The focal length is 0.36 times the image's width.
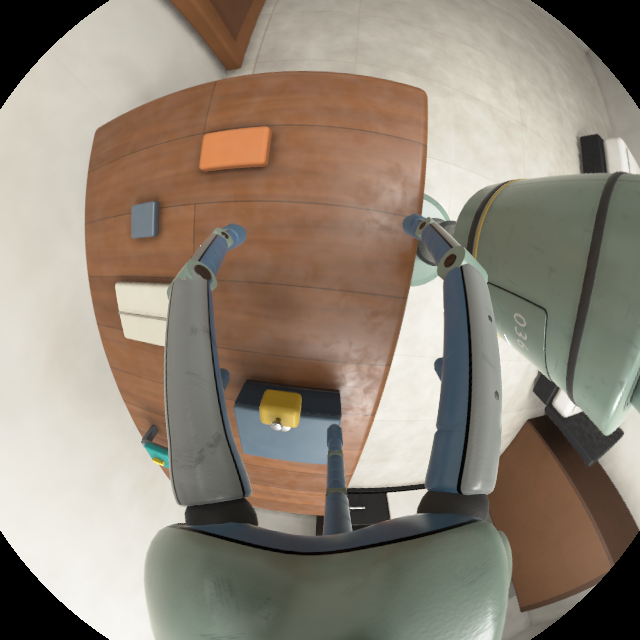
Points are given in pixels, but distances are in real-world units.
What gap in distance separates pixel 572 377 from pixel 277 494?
901mm

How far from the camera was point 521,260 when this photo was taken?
17.9 centimetres

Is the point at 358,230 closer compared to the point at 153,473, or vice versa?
the point at 358,230

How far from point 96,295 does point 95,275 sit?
0.183ft

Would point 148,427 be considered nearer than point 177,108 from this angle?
No

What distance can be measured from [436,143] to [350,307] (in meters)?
1.239

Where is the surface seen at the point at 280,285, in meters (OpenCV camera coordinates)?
(-0.067, -0.059, 0.387)

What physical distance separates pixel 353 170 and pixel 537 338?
1.132 ft

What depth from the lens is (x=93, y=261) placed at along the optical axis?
1.216ft

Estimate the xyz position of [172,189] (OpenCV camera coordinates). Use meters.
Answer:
(-0.275, -0.243, 0.321)

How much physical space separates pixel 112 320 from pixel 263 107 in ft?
1.955

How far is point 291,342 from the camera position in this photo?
1.400 feet

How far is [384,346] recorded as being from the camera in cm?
42.3

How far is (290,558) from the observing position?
0.020 meters

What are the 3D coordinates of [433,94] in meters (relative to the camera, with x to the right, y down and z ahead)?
(0.666, -1.323, 0.767)

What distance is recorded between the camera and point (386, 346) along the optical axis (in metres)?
0.423

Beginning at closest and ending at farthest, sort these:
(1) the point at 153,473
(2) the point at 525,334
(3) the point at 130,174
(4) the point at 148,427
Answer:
(2) the point at 525,334, (3) the point at 130,174, (4) the point at 148,427, (1) the point at 153,473

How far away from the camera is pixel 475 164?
92.1 cm

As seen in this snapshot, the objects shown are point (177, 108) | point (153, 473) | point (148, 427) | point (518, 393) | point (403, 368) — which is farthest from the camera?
point (518, 393)

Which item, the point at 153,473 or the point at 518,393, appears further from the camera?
the point at 518,393

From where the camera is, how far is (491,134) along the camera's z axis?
816 millimetres

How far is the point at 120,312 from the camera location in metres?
0.392

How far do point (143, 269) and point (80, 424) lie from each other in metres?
0.607
